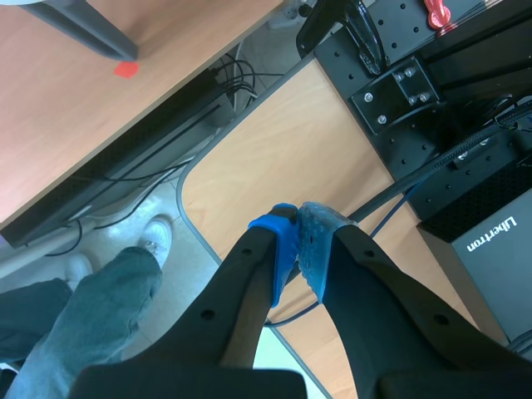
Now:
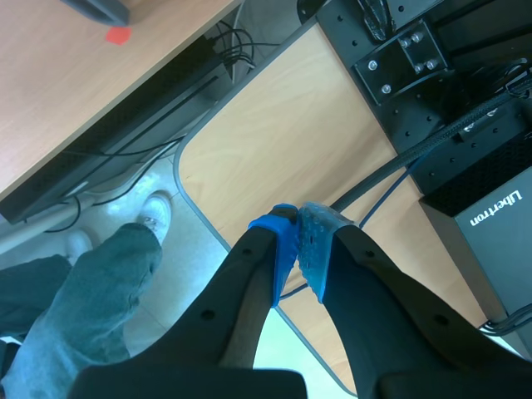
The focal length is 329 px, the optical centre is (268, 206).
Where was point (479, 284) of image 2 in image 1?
[479, 310]
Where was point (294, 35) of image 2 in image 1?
[295, 68]
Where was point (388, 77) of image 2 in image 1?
[384, 108]
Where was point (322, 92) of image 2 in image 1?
[321, 122]
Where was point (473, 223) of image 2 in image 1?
[470, 248]
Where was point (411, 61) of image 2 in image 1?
[405, 93]
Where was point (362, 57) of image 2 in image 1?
[358, 90]
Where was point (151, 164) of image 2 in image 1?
[153, 188]
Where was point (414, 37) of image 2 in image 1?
[407, 72]
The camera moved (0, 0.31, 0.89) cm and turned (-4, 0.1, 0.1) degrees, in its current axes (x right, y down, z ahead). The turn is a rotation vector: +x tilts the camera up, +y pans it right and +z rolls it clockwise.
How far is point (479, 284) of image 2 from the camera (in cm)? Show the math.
In image 1: (479, 310)
Lens distortion: small
With the camera's turn undone = (479, 310) rotated by (4, -0.1, -0.1) degrees = (474, 285)
Shift in x = 474 - 479 = -5 px, too small to triangulate
Depth ~ 39.8 cm
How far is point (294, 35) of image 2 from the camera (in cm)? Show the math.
In image 1: (295, 68)
Lens distortion: small
With the camera's turn undone = (295, 68) rotated by (4, -0.1, -0.1) degrees = (295, 40)
Shift in y = 40 - 35 = 5 px, too small to triangulate
Depth ~ 36.4 cm
